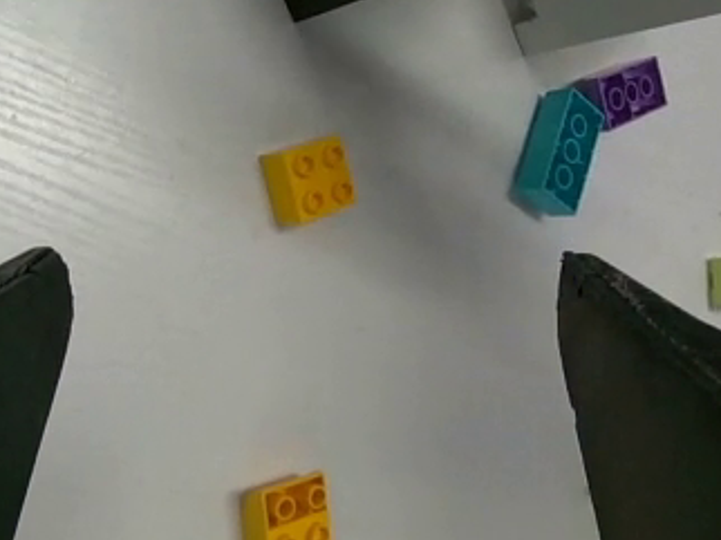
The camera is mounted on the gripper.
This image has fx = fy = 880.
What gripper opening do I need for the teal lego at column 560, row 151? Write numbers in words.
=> Four centimetres.
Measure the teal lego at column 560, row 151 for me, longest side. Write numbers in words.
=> Seven centimetres.
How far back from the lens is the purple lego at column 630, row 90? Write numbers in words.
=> Fifty-two centimetres.
